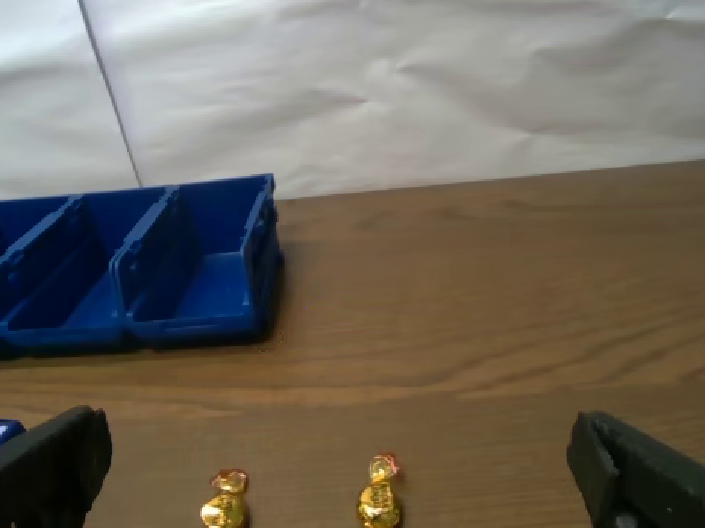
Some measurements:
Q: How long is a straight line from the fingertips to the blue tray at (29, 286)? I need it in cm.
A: Estimated at 39.6cm.
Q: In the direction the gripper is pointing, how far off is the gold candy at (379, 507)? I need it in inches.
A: It's 3.5in.
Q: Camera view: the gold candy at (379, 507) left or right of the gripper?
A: Right, as far as I can tell.
